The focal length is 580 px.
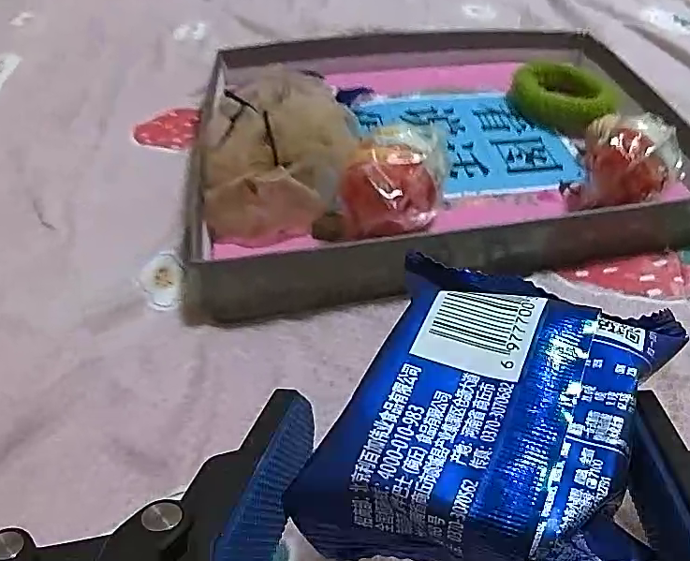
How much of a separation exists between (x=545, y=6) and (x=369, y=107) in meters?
0.273

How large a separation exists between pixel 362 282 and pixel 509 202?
4.15 inches

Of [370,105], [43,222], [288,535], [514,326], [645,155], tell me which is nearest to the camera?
[514,326]

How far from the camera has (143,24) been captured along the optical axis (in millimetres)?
508

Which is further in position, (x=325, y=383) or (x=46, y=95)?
(x=46, y=95)

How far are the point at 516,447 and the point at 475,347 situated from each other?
22 mm

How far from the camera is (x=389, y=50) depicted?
0.426m

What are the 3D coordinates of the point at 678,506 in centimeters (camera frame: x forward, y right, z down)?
(7.4, 5.0, 3.6)

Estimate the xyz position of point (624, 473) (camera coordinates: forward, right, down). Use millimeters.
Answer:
(90, 48, 35)

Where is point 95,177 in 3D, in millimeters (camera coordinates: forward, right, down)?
(343, -163, -62)

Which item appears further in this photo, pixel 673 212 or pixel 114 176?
pixel 114 176

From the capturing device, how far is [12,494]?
191 millimetres

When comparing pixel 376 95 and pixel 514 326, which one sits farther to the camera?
pixel 376 95

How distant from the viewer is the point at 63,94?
0.423 meters

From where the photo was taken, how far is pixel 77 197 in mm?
328

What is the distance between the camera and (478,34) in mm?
425

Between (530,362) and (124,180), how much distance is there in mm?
304

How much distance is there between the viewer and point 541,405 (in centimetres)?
9.9

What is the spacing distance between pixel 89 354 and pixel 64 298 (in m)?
0.042

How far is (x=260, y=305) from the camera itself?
0.888ft

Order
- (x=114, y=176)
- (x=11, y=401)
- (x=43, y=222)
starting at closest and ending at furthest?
(x=11, y=401) → (x=43, y=222) → (x=114, y=176)

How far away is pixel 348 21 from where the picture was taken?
482mm

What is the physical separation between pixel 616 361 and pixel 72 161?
14.20 inches
